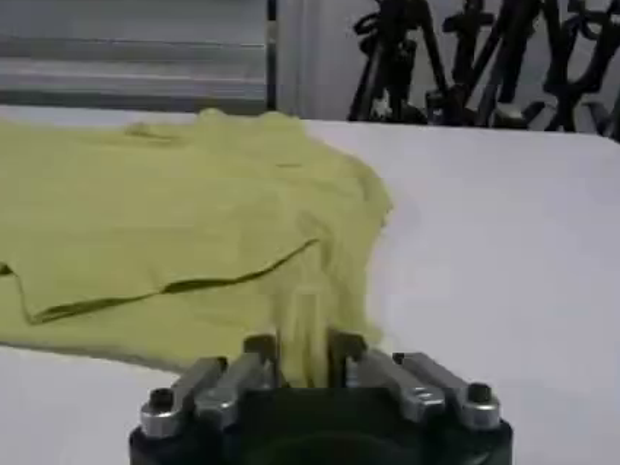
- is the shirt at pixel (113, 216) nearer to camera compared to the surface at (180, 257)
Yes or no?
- no
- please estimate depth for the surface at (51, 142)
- 46.2 centimeters
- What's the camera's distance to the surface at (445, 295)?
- 27.3 centimeters
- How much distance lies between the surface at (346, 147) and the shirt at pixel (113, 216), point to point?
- 23.6 centimeters
